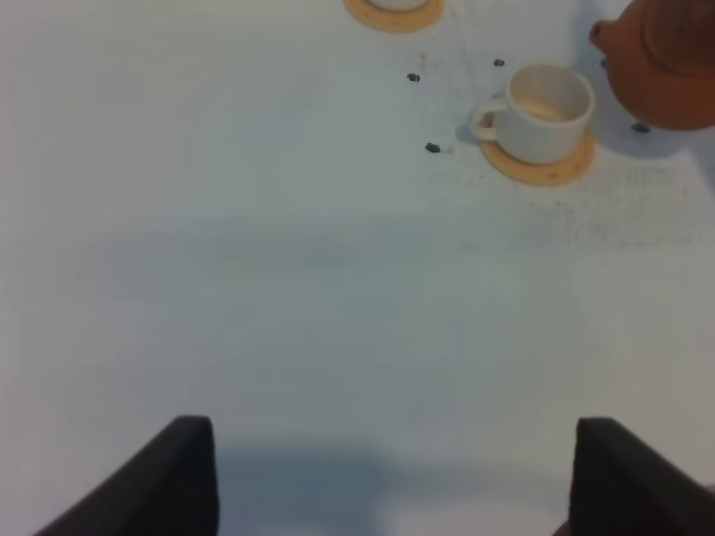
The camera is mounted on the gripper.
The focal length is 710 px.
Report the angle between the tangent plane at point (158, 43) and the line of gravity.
about 90 deg

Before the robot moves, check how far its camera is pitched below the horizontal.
about 58 deg

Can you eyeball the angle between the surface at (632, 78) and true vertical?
about 4 deg

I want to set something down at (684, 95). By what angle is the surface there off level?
about 78 deg

